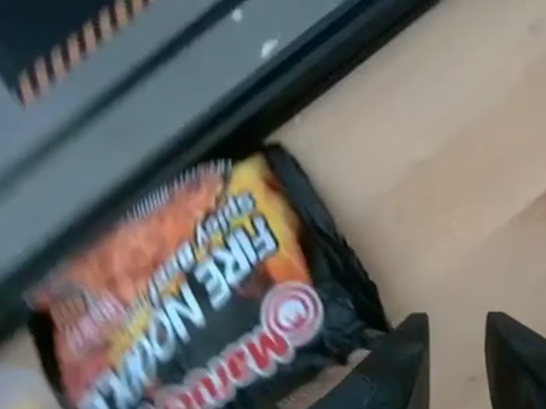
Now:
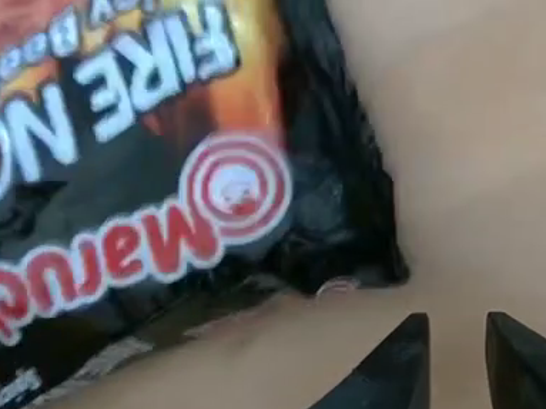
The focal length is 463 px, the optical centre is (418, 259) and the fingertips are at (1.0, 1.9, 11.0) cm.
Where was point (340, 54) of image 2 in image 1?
[332, 221]
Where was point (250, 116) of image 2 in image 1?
[290, 271]
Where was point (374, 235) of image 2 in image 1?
[375, 319]
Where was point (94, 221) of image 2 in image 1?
[219, 351]
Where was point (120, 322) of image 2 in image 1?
[244, 406]
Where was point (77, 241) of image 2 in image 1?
[212, 364]
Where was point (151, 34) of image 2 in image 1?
[229, 243]
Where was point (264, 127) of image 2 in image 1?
[299, 274]
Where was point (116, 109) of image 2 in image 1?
[219, 288]
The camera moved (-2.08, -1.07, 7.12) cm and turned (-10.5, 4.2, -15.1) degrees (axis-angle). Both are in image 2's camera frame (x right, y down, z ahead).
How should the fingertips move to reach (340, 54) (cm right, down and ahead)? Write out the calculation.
In image 1: (332, 221)
Lens distortion: small
Corrected for the turn = (332, 221) rotated by (10.5, -4.2, 15.1) degrees = (318, 106)
Shift in y = 106 - 54 = 52 px
Pixels from centre = 106 - 259 = -153 px
Depth = (focal length × move down - pixels from centre × move ahead) / shift = (463 × (-1.07) - (-153) × 7.12) / 52 = (-495.41 - (-1089.36)) / 52 = 593.95 / 52 = 11.4 cm
Right of the camera = (x - centre x) × depth / focal length = (340 - 418) × 11.4 / 463 = -1.9 cm
Down from the camera = (y - centre y) × depth / focal length = (54 - 259) × 11.4 / 463 = -5.0 cm
From the fingertips = (right, down, depth) - fingertips = (-1.9, -5.0, 11.4) - (1.0, 1.9, 11.0) = (-2.9, -6.9, 0.4) cm
Is that point where the fingertips would close? no
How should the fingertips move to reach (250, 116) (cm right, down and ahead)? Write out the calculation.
In image 1: (290, 271)
Lens distortion: small
Corrected for the turn = (290, 271) rotated by (10.5, -4.2, 15.1) degrees = (263, 146)
Shift in y = 146 - 116 = 30 px
Pixels from centre = 146 - 259 = -113 px
Depth = (focal length × move down - pixels from centre × move ahead) / shift = (463 × (-1.07) - (-113) × 7.12) / 30 = (-495.41 - (-804.56)) / 30 = 309.15 / 30 = 10.3 cm
Right of the camera = (x - centre x) × depth / focal length = (250 - 418) × 10.3 / 463 = -3.7 cm
Down from the camera = (y - centre y) × depth / focal length = (116 - 259) × 10.3 / 463 = -3.2 cm
From the fingertips = (right, down, depth) - fingertips = (-3.7, -3.2, 10.3) - (1.0, 1.9, 11.0) = (-4.7, -5.1, -0.7) cm
Is that point where the fingertips would close? no
